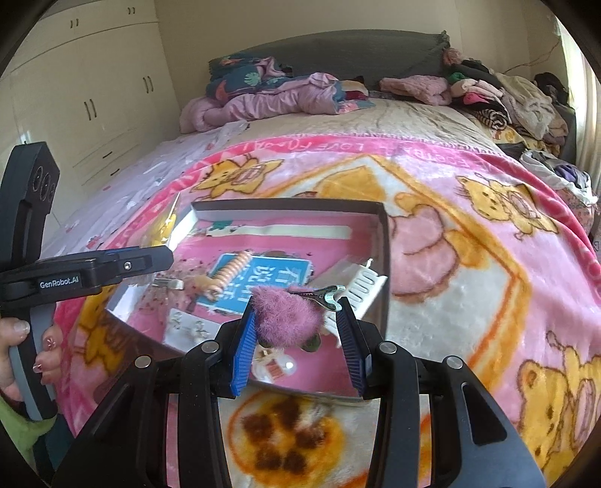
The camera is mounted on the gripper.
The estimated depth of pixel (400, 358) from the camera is 69 millimetres.
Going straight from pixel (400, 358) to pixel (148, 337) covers 209 millimetres.
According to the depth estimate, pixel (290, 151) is 560 millimetres from the camera.
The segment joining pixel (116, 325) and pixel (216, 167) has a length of 454 millimetres.
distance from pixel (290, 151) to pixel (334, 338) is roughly 496 millimetres
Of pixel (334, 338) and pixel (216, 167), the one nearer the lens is pixel (334, 338).
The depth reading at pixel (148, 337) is 171 millimetres.
